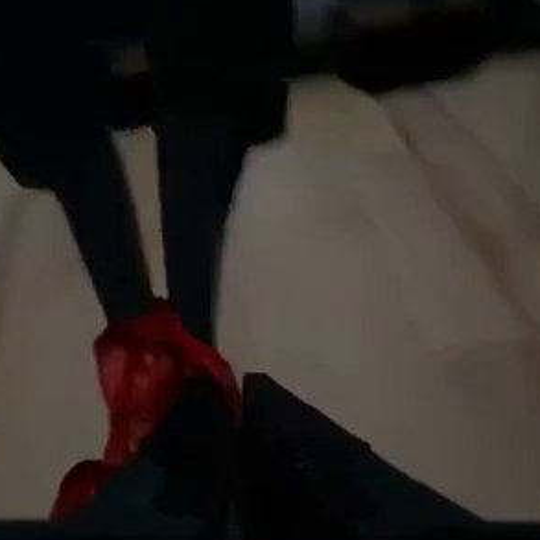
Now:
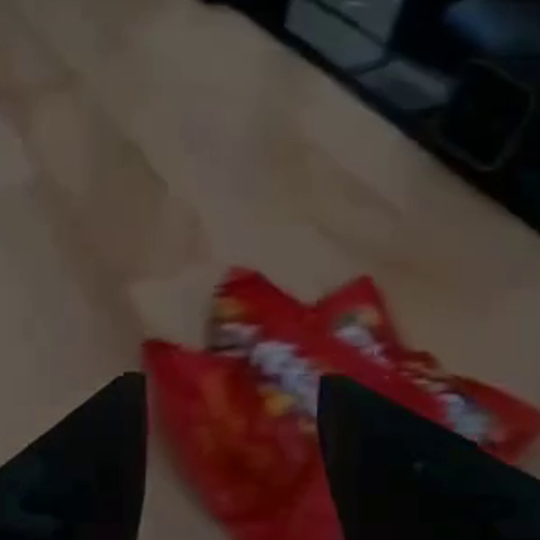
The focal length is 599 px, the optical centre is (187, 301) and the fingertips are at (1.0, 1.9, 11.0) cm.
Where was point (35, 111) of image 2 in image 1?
[513, 261]
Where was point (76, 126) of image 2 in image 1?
out of view
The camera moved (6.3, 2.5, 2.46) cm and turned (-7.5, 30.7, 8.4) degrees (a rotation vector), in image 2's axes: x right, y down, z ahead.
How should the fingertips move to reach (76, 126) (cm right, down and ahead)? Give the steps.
Same point in image 1: out of view, so can't triangulate
Depth ≈ 30.7 cm
Right of the camera = (x - centre x) * depth / focal length = (76 - 187) * 30.7 / 599 = -5.7 cm
Down from the camera = (y - centre y) * depth / focal length = (126 - 301) * 30.7 / 599 = -9.0 cm
From the fingertips = (right, down, depth) - fingertips = (-5.7, -9.0, 30.7) - (1.0, 1.9, 11.0) = (-6.7, -10.9, 19.7) cm
Between the fingers? no
